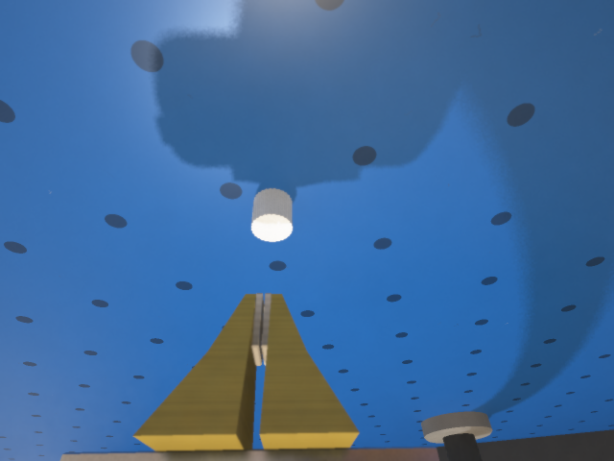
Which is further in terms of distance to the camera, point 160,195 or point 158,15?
point 160,195

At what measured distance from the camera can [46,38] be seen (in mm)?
102

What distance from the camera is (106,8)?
0.097m

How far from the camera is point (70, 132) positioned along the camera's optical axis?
4.94 inches

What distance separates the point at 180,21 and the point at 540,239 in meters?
0.194

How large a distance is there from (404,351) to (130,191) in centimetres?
24.3

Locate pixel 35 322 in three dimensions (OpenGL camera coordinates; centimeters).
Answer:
(-18.1, -6.1, -22.8)

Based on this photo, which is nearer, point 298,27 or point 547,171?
point 298,27

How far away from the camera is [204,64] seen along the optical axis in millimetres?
110

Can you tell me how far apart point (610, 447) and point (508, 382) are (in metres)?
0.396

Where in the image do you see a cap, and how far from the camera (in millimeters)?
(271, 215), 139 millimeters

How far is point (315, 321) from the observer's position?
0.798 feet

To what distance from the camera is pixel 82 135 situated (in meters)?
0.127

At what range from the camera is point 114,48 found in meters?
0.105

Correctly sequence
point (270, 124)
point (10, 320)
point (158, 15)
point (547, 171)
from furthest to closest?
point (10, 320)
point (547, 171)
point (270, 124)
point (158, 15)

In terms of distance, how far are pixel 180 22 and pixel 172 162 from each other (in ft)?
0.173

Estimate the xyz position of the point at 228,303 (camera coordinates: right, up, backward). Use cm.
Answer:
(-5.0, -4.7, -22.1)

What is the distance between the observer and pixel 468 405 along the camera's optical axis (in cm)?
42.7
